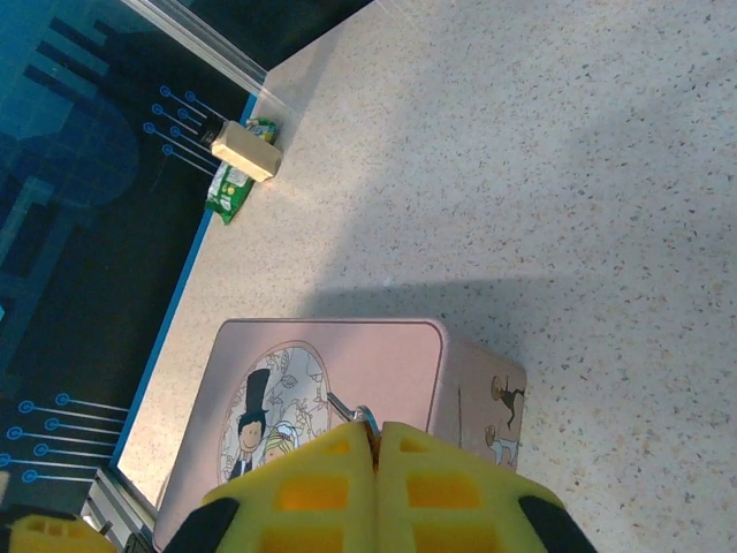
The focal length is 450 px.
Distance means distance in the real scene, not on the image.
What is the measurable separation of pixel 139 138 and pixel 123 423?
467mm

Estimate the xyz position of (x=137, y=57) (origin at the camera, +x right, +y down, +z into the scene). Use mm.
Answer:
(-384, -370, 736)

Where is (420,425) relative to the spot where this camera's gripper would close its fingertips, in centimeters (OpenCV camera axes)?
(2.2, 3.1, 11.3)

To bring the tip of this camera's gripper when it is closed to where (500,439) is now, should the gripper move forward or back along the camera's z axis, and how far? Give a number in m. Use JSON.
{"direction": "forward", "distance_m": 0.150}

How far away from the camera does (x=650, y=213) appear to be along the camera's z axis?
253 mm

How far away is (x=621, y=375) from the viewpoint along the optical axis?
0.767 feet

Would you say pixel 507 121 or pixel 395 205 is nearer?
pixel 507 121

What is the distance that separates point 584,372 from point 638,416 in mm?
34

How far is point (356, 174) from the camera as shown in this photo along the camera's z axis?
485 millimetres

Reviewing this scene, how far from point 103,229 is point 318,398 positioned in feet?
2.00

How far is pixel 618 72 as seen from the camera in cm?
30.2

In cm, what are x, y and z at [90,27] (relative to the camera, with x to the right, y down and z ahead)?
(-43.4, -39.4, 69.1)

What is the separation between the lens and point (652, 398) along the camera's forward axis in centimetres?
22.0

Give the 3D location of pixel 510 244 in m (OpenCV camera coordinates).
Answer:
(0.097, -0.025, 0.313)

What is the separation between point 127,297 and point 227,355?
1.533ft

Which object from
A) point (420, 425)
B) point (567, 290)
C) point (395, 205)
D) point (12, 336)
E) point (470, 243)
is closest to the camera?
point (420, 425)

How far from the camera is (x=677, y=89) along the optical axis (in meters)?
0.27

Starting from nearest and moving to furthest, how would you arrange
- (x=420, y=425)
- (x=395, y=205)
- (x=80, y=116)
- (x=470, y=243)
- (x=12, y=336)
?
(x=420, y=425) → (x=470, y=243) → (x=395, y=205) → (x=12, y=336) → (x=80, y=116)

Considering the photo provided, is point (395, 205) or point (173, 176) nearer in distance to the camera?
point (395, 205)

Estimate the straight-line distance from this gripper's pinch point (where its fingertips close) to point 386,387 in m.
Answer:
0.14

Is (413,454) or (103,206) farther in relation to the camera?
(103,206)

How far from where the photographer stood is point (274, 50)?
0.80 metres

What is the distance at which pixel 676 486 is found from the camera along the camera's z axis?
20.1cm

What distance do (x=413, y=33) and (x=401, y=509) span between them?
1.798 ft

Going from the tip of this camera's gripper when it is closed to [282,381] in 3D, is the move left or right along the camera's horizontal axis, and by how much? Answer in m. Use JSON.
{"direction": "left", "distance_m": 0.058}

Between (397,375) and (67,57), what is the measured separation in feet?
2.46

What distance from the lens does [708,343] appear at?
0.21 metres
